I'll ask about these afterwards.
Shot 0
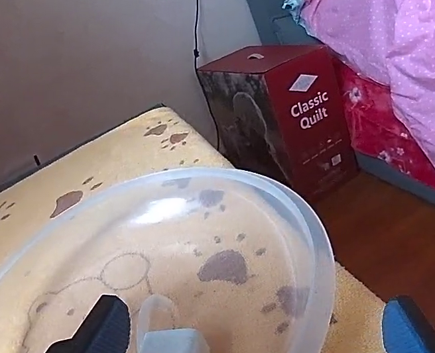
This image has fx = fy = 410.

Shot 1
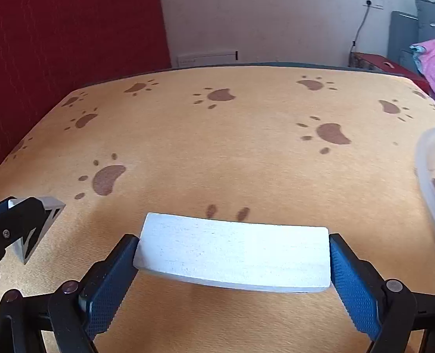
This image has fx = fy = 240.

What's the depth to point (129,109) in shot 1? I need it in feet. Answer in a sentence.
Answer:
Point (129,109) in shot 1 appears at a camera distance of 1.1 ft.
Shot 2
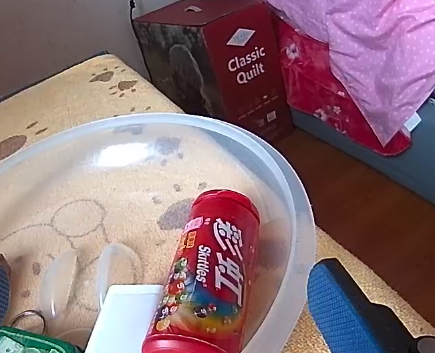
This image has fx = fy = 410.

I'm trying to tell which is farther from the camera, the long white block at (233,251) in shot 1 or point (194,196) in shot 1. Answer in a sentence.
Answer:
Comparing how far the long white block at (233,251) in shot 1 and point (194,196) in shot 1 are from the camera, the farther is point (194,196) in shot 1.
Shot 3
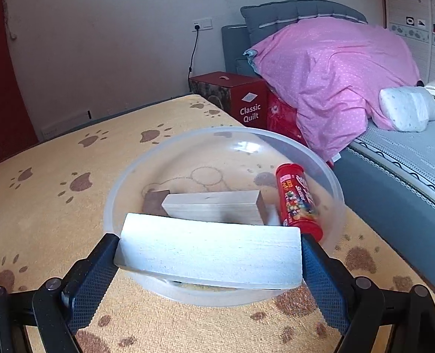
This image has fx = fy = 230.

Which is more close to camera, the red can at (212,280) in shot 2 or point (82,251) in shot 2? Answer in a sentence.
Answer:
Of the red can at (212,280) in shot 2 and point (82,251) in shot 2, the camera is closer to the red can at (212,280) in shot 2.
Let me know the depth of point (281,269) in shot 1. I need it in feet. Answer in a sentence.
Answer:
From the look of it, point (281,269) in shot 1 is 0.3 ft from the camera.
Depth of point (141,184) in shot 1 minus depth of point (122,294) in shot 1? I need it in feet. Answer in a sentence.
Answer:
Subtracting the depth of point (122,294) in shot 1 from that of point (141,184) in shot 1 gives 0.4 ft.
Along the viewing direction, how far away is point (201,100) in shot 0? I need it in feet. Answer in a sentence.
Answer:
Seen from the camera, point (201,100) in shot 0 lies at a depth of 5.7 ft.
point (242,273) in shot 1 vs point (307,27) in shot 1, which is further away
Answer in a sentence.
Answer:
Checking point (242,273) in shot 1 against point (307,27) in shot 1, the farther from the camera turns out to be point (307,27) in shot 1.
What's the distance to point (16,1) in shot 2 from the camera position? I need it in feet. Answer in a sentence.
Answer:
The distance from the camera to point (16,1) in shot 2 is 4.4 ft.
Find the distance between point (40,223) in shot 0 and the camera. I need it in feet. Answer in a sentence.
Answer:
The image puts point (40,223) in shot 0 at a depth of 1.2 ft.
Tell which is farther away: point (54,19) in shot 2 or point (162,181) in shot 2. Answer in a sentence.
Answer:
Seen from the camera, of point (54,19) in shot 2 and point (162,181) in shot 2 the further one is point (54,19) in shot 2.
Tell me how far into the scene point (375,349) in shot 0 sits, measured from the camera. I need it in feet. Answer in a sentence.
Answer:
Point (375,349) in shot 0 is at a depth of 0.5 ft.
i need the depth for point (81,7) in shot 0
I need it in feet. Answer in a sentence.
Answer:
Relative to the camera, point (81,7) in shot 0 sits at a depth of 4.8 ft.
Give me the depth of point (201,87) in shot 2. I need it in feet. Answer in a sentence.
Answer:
The distance between the camera and point (201,87) in shot 2 comes out to 4.5 ft.
